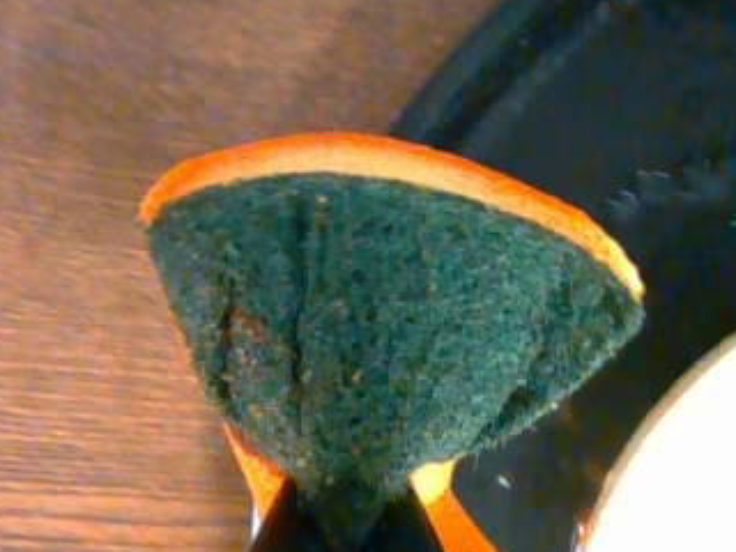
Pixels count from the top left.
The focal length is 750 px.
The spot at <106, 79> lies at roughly 0.17 m from the camera.
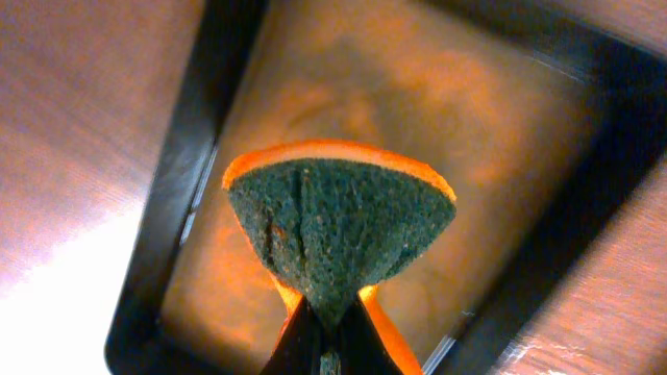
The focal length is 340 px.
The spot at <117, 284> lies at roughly 0.24 m from the camera.
